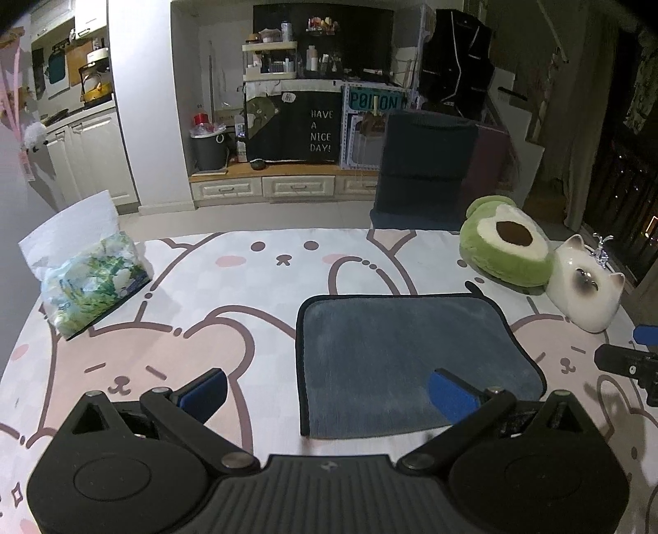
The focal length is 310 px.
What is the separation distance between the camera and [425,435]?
0.954ft

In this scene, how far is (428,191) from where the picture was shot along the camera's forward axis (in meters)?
1.137

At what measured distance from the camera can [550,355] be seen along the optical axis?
36.2 cm

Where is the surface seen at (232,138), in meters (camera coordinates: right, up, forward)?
(-0.656, 1.112, 1.832)

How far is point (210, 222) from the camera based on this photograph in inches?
72.60

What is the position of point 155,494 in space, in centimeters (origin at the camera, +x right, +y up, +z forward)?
(-3.3, -3.8, 4.4)

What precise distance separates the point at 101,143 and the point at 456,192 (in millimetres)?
2193

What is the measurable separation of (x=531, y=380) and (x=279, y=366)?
0.300m

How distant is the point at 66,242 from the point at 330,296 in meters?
0.397

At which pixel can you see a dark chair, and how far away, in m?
[424,173], 1.068 m

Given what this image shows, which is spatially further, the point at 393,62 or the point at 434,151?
the point at 393,62

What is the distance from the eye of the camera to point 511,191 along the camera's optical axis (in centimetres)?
203.5

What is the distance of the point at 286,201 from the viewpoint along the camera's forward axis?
79.27 inches

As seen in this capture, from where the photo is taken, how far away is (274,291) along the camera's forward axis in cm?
42.4

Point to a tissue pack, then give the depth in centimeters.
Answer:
(91,279), 34.2 centimeters

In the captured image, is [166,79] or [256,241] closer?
[256,241]

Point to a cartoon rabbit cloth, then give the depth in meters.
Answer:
(255, 288), 0.426 meters

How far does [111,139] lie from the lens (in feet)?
4.794

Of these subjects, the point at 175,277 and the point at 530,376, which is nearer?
the point at 530,376

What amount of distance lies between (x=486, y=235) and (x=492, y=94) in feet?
5.894
